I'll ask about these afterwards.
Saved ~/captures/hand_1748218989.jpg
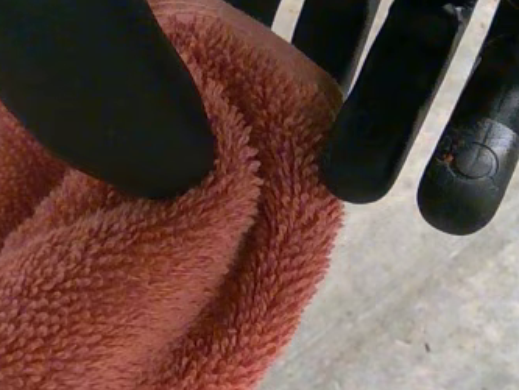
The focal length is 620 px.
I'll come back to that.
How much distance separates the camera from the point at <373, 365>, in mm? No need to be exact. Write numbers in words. seven hundred ten millimetres
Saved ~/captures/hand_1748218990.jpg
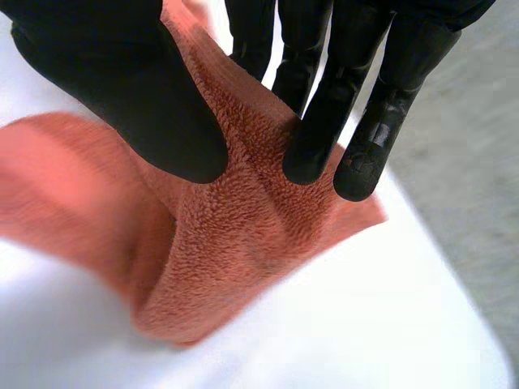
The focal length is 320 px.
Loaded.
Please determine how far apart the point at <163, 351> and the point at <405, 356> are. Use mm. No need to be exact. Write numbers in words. three hundred thirty-nine millimetres
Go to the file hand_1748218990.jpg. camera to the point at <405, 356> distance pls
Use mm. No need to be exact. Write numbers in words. four hundred thirty-three millimetres
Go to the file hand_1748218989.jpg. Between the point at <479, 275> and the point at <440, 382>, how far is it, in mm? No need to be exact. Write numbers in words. one hundred thirty-two millimetres
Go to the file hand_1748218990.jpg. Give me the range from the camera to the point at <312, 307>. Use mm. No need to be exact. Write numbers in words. three hundred seventy-eight millimetres
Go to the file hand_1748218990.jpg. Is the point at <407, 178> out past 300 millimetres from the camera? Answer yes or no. yes
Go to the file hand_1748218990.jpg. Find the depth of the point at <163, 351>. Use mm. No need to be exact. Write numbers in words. two hundred sixty-nine millimetres
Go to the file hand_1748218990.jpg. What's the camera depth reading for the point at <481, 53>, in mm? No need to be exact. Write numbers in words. five hundred fifty-two millimetres
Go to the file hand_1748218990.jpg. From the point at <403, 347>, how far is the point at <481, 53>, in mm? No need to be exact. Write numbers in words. five hundred seven millimetres
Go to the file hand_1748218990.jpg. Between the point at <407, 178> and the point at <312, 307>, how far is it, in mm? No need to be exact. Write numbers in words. four hundred twenty-three millimetres
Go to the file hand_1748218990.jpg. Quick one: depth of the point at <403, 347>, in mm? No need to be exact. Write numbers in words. four hundred thirty-nine millimetres
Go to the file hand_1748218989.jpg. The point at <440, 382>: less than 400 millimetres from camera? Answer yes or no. no
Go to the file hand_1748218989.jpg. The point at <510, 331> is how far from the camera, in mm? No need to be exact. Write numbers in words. six hundred seventy-five millimetres
